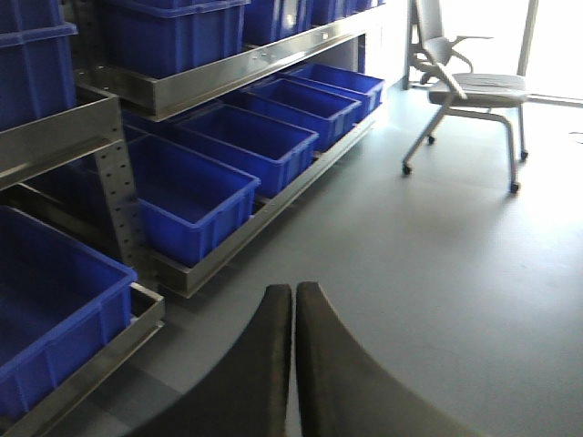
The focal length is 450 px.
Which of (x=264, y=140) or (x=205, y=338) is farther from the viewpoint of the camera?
(x=264, y=140)

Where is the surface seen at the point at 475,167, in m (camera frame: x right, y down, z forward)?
(0.983, -0.192, 2.412)

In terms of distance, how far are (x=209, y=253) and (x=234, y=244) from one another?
146mm

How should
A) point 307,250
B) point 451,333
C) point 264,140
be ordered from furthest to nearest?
point 264,140 > point 307,250 > point 451,333

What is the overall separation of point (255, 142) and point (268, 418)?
199.9 centimetres

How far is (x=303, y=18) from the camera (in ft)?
5.540

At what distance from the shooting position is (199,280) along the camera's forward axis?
1.391 meters

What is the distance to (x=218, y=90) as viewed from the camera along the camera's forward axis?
127.7 centimetres

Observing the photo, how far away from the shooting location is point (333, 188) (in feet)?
7.488

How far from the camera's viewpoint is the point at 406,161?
2422 millimetres

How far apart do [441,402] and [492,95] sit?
1.524 m

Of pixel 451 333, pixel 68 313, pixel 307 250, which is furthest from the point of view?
pixel 307 250

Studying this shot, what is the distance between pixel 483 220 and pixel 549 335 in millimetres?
678

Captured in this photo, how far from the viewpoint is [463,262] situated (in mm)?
1709

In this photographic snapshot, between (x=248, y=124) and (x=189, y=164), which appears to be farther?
(x=248, y=124)

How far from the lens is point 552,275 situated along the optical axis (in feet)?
5.319

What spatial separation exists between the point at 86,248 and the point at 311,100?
1.564 meters

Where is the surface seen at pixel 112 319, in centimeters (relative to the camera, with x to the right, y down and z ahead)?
(-41.4, 26.9, 106.0)

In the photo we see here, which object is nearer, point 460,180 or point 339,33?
point 339,33

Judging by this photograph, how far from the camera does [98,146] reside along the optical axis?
2.984 feet

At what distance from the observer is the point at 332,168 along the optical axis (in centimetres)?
248.2

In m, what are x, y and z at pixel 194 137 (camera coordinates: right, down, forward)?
(-0.374, -0.263, 1.769)

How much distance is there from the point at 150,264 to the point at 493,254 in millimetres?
1269
